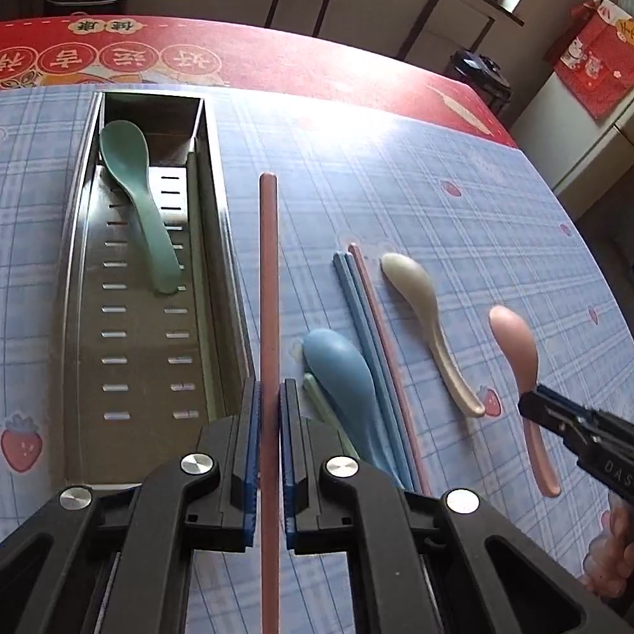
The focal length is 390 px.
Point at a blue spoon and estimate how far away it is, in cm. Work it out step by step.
Location: (332, 357)
Edge pixels: (338, 417), (375, 395)
Span in pixels = √((375 − 338)² + (417 − 395)²) = 43 px
Real span ≈ 2.6 cm
Depth = focal length × real span / span in pixels = 390 × 2.6 / 43 = 23.6 cm
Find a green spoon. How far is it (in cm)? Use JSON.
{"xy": [123, 144], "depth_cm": 27.1}
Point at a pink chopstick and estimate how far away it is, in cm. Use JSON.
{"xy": [353, 247], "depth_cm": 29.6}
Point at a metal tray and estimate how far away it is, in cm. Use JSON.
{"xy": [144, 365], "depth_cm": 20.9}
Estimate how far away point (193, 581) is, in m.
0.15
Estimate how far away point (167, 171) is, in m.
0.29
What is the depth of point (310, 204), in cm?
31.8
